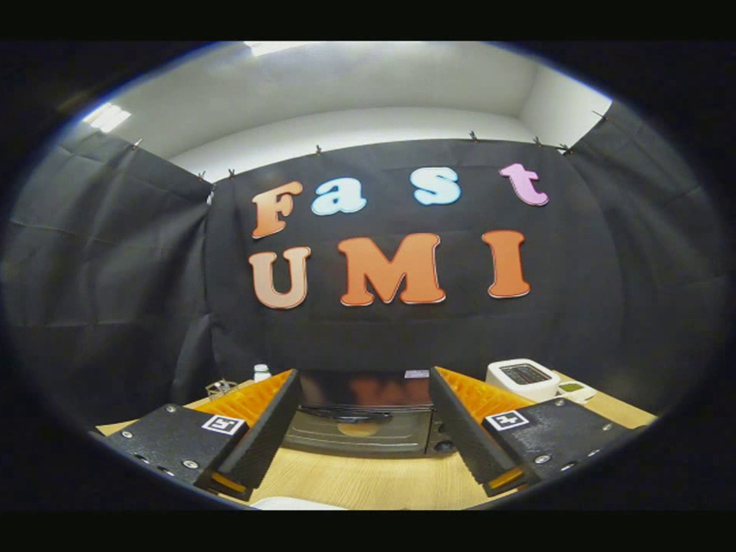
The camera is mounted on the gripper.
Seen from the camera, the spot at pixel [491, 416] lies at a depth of 0.070 meters.
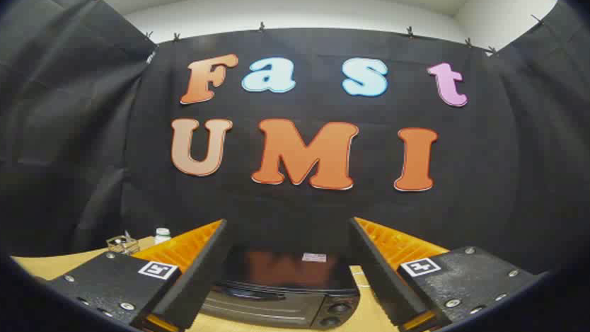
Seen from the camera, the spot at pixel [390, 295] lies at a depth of 0.073 meters.
